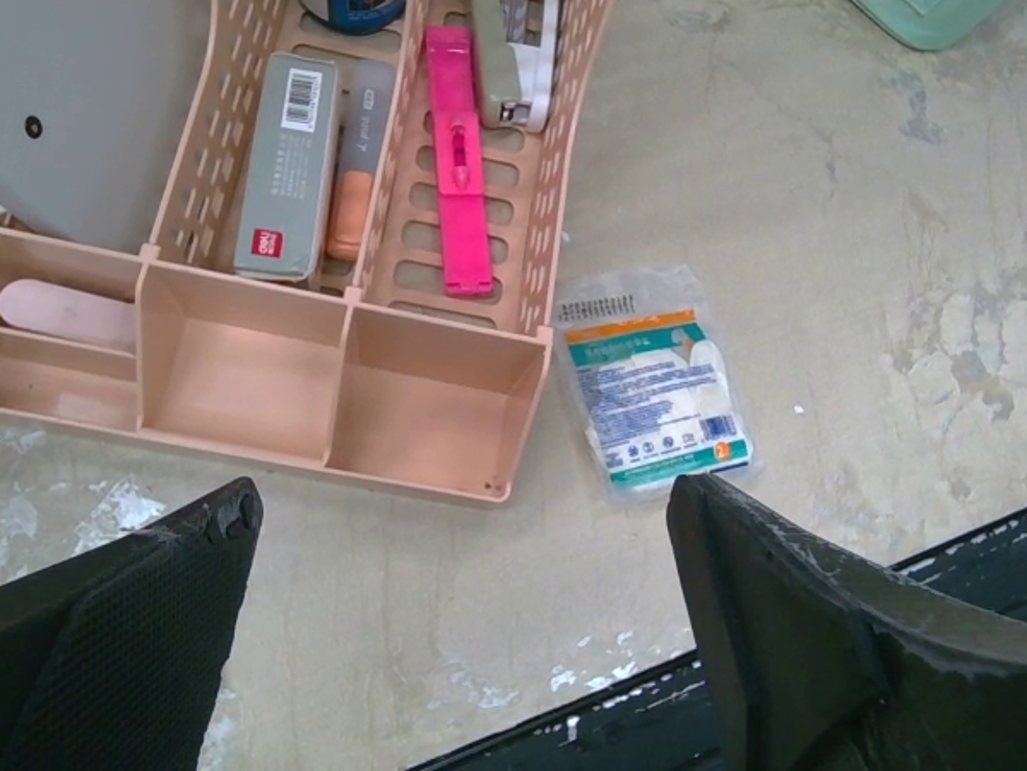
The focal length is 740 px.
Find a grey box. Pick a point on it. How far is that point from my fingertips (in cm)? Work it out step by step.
Where the fingertips would meet: pixel (478, 491), depth ≈ 14.8 cm
Grey box: pixel (291, 149), depth ≈ 33.7 cm
Forward = object depth - fingertip depth = 33.7 - 14.8 = 18.9 cm
Right of the fingertips ≈ -9.6 cm
Down from the fingertips ≈ -12.4 cm
Total distance = √(forward² + right² + down²) = √(18.9² + (-9.6)² + (-12.4)²) = 24.6 cm
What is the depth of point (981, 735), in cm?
6.1
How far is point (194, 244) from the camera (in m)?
0.32
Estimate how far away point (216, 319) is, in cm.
33.8
